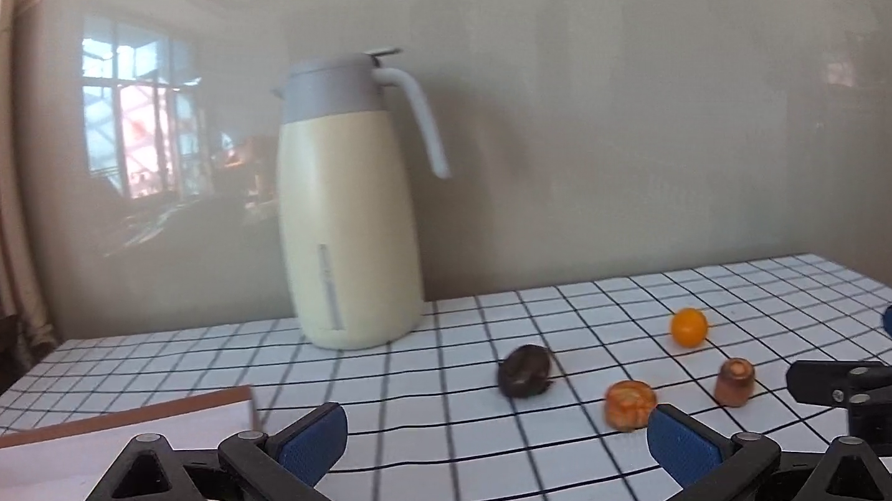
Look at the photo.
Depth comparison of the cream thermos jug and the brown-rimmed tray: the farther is the cream thermos jug.
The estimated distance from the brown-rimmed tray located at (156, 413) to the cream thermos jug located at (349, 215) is 227 mm.
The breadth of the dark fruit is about 39 mm.
